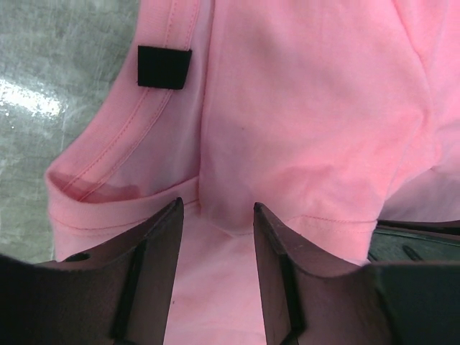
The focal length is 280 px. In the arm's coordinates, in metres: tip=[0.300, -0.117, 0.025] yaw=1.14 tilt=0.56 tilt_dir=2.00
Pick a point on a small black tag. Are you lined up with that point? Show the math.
Small black tag: pixel (164, 67)
Where the gripper would land: (212, 199)
Gap right in the image ≈ -0.021 m
Gap up in the image ≈ 0.070 m
Image right, in the arm's axes = (cos(yaw), sin(yaw)) = (cos(1.14), sin(1.14)) = (0.418, 0.909)
Image up, in the arm's axes = (-sin(yaw), cos(yaw)) = (-0.909, 0.418)
Move = gap right × image right + gap up × image up = -0.021 × (0.418, 0.909) + 0.070 × (-0.909, 0.418) = (-0.072, 0.010) m
Target = tip + move = (0.300, -0.117) + (-0.072, 0.010) = (0.228, -0.107) m
Distance to move = √((-0.072)² + 0.010²) = 0.073 m
Lined up (within 0.02 m)? 0.073 ≥ 0.02, so no
